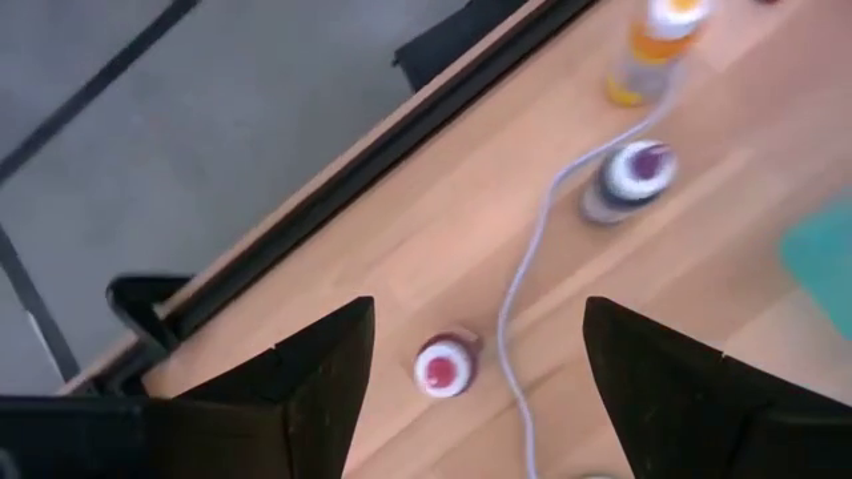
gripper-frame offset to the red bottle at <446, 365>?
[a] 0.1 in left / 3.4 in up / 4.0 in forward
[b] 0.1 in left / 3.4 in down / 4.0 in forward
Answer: b
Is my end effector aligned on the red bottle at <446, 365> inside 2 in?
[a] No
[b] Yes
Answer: a
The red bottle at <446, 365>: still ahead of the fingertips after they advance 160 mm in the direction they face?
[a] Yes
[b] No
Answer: b
